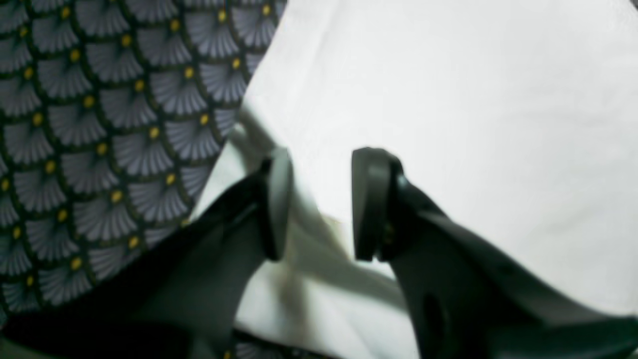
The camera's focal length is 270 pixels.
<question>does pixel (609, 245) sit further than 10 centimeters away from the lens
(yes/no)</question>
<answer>Yes.</answer>
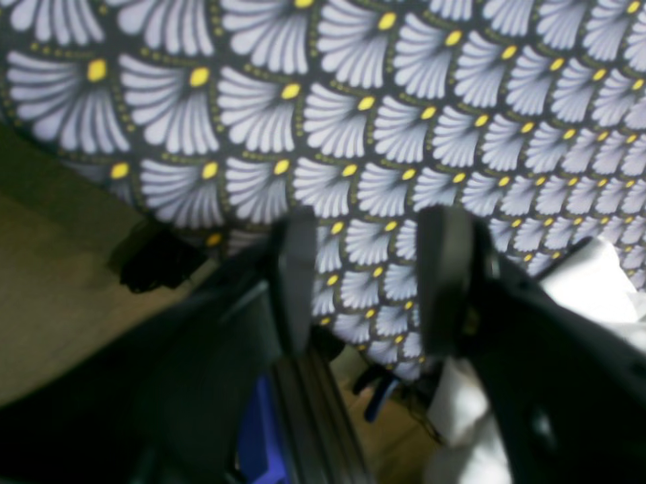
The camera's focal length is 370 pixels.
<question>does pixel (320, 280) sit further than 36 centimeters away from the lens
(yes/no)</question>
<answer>No.</answer>
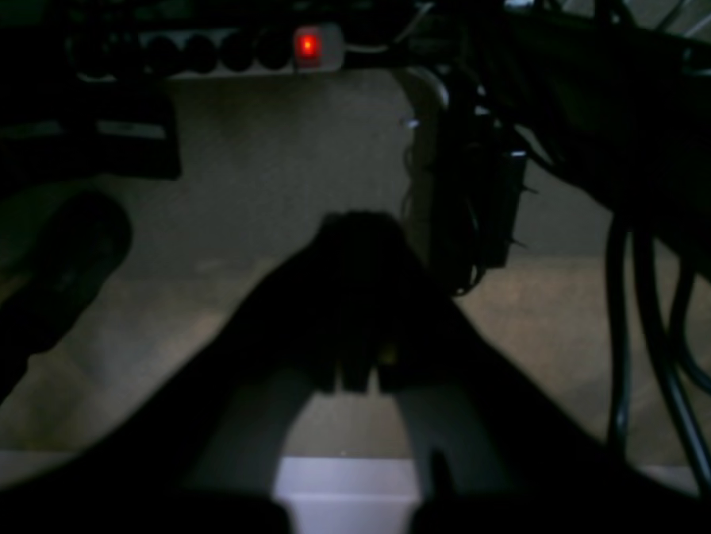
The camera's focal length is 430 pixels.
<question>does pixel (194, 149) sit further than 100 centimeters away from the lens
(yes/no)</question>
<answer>No.</answer>
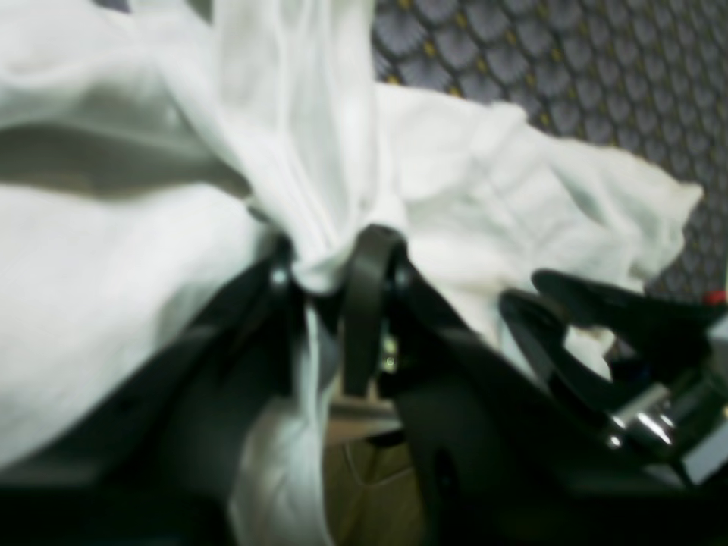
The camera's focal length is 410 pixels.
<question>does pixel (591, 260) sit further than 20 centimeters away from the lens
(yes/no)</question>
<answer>Yes.</answer>
